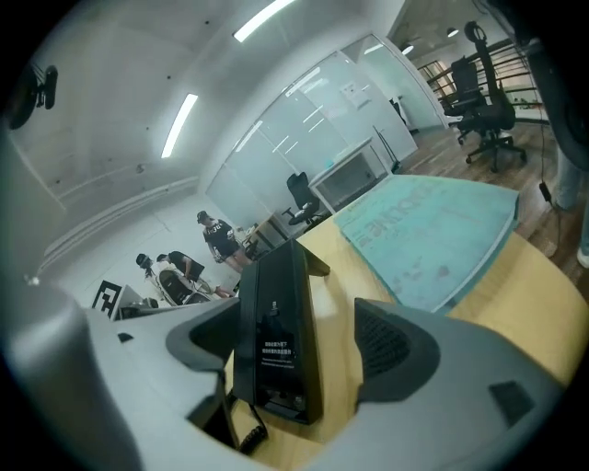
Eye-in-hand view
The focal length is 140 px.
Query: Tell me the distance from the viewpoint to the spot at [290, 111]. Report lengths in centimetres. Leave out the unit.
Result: 209
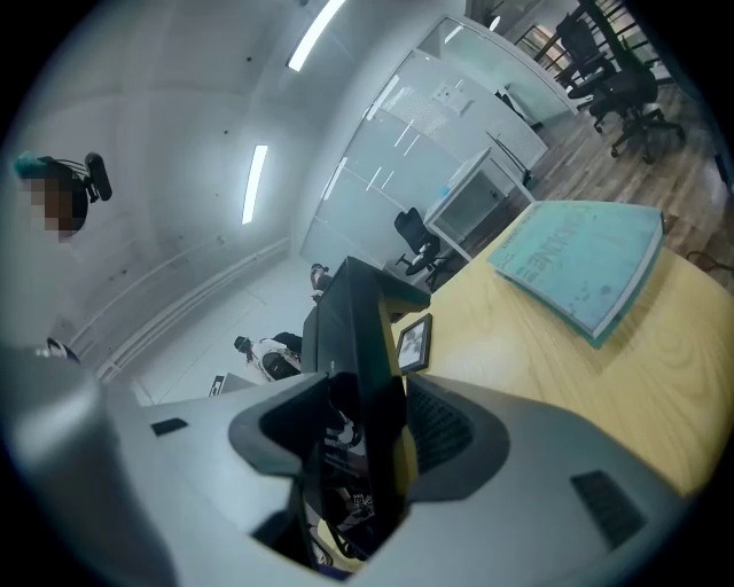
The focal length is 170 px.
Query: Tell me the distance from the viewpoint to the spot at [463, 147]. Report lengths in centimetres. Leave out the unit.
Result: 180
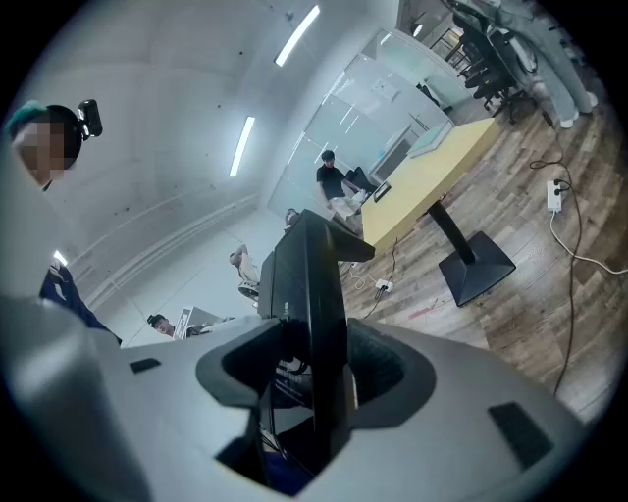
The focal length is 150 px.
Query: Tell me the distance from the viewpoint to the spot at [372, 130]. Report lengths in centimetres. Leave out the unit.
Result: 239
